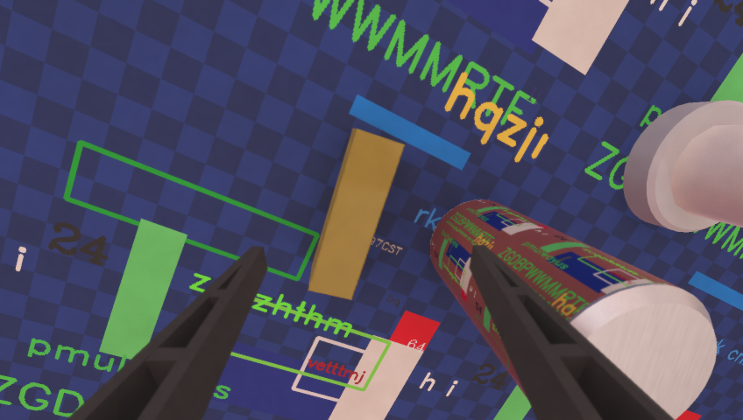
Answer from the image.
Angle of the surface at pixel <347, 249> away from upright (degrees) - 90 deg
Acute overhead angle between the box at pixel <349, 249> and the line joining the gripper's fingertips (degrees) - 72 deg
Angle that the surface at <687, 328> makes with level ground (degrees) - 0 deg
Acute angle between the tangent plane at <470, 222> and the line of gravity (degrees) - 0 deg
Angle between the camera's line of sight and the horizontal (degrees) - 73 deg
